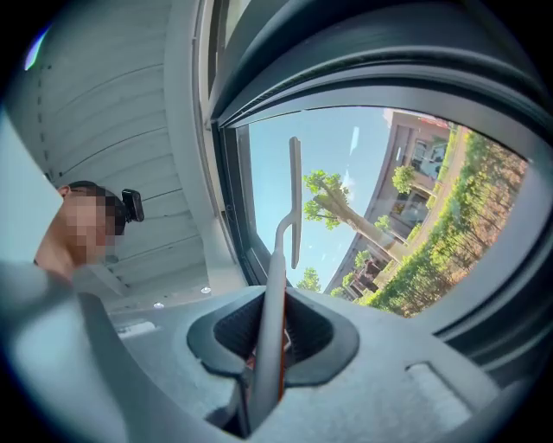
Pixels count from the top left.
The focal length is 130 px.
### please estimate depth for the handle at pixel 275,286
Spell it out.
ten centimetres

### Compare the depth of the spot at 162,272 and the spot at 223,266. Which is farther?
the spot at 162,272

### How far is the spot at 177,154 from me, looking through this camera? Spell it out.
ninety-nine centimetres

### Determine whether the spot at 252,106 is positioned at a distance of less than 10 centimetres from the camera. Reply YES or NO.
NO

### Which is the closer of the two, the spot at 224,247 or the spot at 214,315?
the spot at 214,315

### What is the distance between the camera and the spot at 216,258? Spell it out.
ninety-three centimetres

